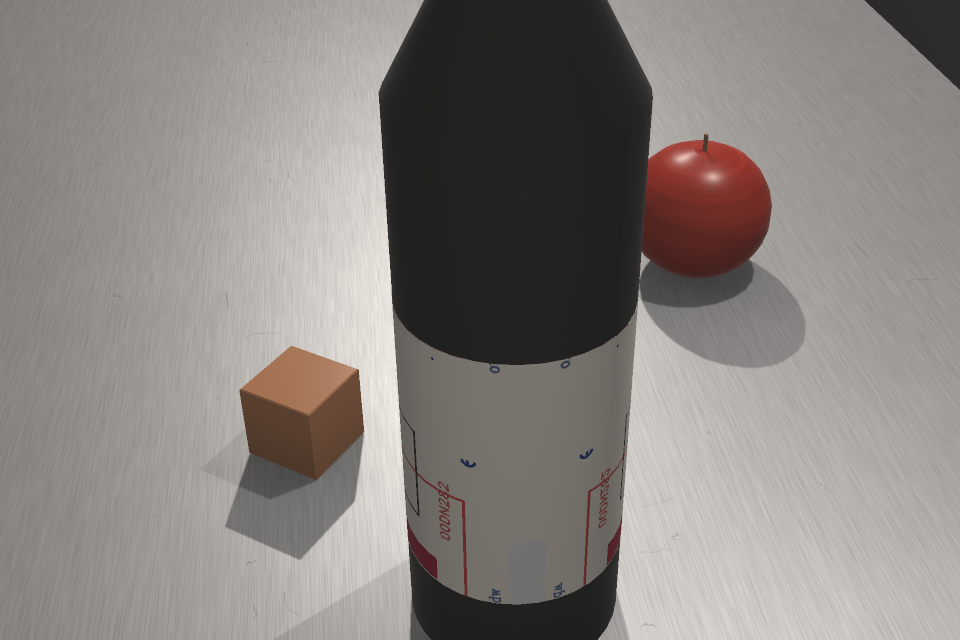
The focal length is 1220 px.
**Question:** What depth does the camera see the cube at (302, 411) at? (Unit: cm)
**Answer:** 56.3 cm

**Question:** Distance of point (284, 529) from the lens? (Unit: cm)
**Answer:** 55.8 cm

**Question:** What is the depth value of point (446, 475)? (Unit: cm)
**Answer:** 44.0 cm

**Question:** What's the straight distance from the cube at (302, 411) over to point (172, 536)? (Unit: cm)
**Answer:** 8.1 cm

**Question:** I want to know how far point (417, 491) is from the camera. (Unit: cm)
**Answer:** 46.1 cm

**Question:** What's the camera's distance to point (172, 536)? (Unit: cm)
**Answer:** 55.5 cm

